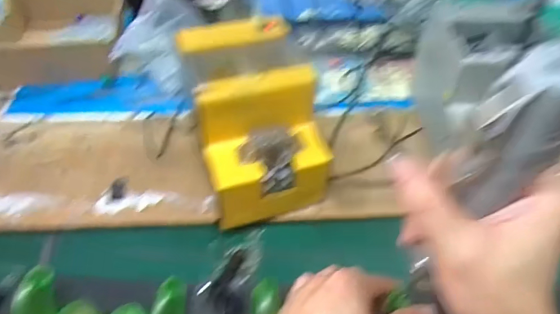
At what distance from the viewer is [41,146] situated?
0.50 metres

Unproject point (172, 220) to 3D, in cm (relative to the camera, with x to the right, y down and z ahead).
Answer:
(-12.5, 7.4, 48.0)

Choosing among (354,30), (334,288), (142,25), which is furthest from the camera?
(354,30)

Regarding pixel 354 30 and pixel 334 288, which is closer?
pixel 334 288

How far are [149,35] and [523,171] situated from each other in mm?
537

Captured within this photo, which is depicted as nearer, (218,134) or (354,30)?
(218,134)

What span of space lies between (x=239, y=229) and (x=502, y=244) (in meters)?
0.30

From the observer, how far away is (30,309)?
347mm

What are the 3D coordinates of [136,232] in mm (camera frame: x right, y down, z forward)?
(-169, 88, 488)

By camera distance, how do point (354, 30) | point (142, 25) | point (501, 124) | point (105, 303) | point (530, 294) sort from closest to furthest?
point (501, 124), point (530, 294), point (105, 303), point (142, 25), point (354, 30)

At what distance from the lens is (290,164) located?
427 millimetres

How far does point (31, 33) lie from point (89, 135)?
0.31 metres

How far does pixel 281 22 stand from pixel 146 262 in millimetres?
316

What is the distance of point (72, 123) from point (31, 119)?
0.09 meters

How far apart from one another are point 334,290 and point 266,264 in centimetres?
17.0

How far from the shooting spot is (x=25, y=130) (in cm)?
55.5

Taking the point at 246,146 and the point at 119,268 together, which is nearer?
the point at 246,146

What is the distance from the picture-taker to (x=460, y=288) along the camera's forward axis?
228 mm

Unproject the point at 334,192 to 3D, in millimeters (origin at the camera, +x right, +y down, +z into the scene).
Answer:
(64, 42, 489)

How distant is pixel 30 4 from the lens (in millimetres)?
708

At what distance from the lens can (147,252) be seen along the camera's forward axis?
48.3 centimetres

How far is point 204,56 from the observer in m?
0.43

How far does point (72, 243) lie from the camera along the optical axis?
0.45 metres
